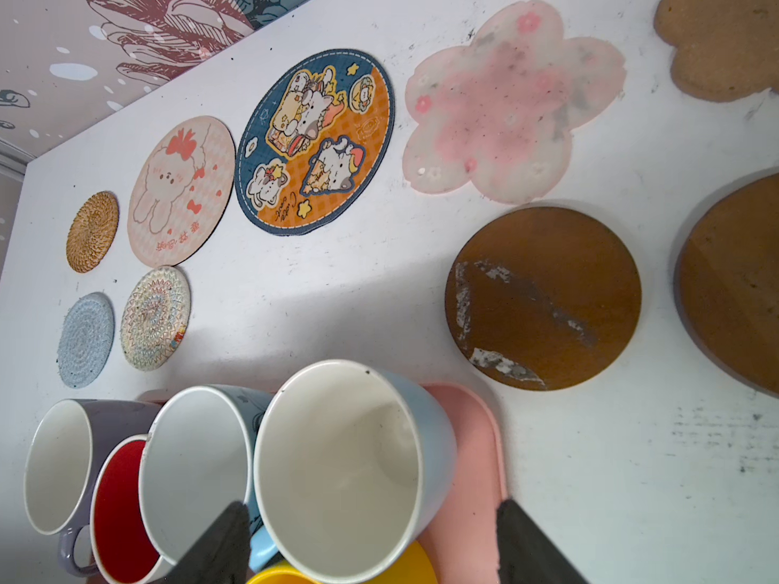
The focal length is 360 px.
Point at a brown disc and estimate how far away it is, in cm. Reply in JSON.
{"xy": [543, 300], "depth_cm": 22.1}
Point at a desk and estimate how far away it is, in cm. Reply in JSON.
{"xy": [693, 497], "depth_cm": 18.1}
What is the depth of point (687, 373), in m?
0.192
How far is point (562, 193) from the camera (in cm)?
23.9
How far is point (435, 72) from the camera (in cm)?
29.9
